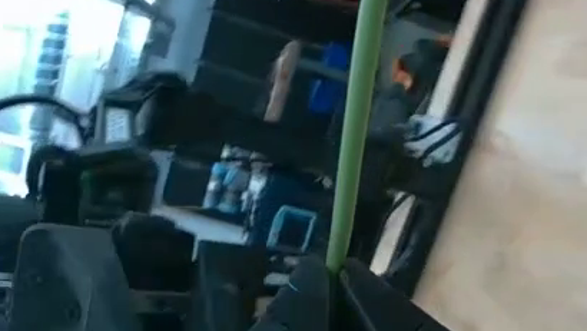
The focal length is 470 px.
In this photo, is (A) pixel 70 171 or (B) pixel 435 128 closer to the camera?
(A) pixel 70 171

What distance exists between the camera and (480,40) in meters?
0.640

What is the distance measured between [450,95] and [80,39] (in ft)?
13.992

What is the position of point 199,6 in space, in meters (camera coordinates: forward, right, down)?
(4.740, -0.942, -1.586)

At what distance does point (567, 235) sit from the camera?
40.4 centimetres

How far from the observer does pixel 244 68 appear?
4.791 m

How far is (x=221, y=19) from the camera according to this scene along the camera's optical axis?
185.75 inches

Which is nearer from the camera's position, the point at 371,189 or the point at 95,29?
the point at 371,189

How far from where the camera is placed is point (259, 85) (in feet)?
15.756

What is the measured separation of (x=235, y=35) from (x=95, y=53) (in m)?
1.351

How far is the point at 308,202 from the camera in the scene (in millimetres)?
2767

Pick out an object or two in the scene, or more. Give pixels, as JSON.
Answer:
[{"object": "green stem", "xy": [360, 105]}]

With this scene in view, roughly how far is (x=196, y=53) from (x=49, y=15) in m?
1.396

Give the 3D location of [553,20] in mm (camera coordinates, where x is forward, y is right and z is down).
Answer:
(520, 286, -159)

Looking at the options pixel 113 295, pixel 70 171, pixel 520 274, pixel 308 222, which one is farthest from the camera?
pixel 308 222

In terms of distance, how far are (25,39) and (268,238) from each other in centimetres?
265.1

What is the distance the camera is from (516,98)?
546 millimetres

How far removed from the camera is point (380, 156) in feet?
1.961
